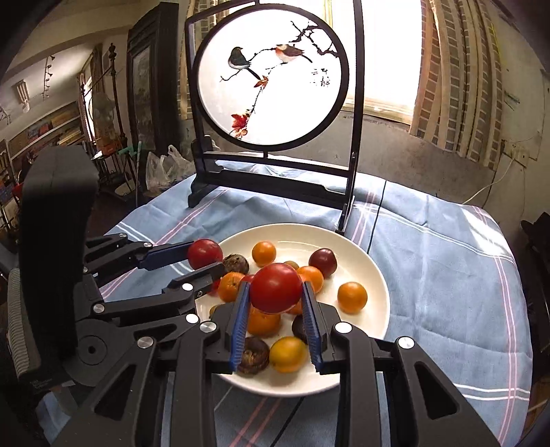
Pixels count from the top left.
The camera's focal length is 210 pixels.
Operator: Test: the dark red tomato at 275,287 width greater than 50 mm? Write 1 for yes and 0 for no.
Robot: 0
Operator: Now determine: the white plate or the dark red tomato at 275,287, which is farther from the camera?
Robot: The white plate
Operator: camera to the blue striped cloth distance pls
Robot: About 296 mm
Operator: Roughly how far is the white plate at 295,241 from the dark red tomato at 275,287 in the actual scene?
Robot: About 228 mm
